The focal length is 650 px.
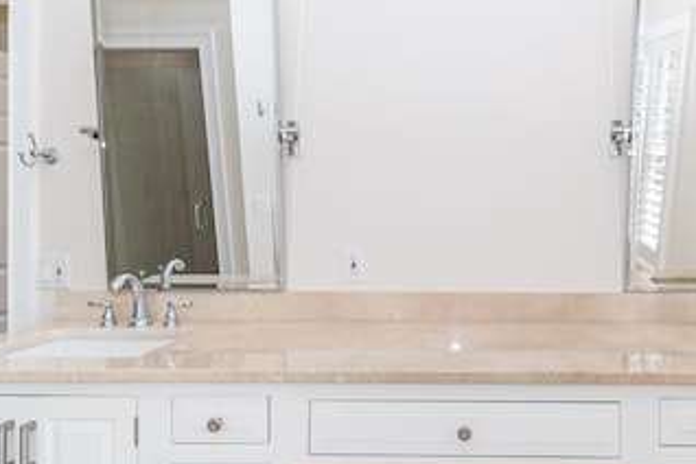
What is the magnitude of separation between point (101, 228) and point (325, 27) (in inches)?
37.7

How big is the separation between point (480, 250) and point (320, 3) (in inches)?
36.4

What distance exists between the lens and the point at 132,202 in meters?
2.15

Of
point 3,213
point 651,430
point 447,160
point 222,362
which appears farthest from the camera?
point 3,213

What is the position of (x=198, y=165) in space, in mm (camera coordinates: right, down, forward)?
(-448, -210, 2116)

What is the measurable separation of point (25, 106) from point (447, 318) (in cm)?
149

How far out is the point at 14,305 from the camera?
2.27 metres

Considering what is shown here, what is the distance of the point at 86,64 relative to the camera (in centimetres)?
222

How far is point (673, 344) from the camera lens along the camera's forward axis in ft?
5.31

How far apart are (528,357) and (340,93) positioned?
104cm

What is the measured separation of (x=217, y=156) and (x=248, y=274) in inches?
14.9

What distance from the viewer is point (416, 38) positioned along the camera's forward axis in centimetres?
202

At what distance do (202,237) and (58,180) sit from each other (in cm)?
51

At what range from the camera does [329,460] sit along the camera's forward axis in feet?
4.73

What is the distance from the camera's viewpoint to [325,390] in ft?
4.74

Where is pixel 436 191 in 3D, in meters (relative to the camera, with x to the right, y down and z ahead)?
(0.29, -0.13, 2.02)

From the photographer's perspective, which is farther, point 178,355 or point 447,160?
point 447,160

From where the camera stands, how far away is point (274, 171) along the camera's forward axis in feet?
6.82

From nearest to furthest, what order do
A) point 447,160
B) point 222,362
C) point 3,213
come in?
point 222,362 < point 447,160 < point 3,213

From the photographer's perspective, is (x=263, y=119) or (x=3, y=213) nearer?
(x=263, y=119)

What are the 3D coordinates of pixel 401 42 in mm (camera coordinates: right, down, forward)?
(177, -596, 2025)

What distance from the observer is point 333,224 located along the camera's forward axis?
208cm

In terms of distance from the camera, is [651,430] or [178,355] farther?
[178,355]
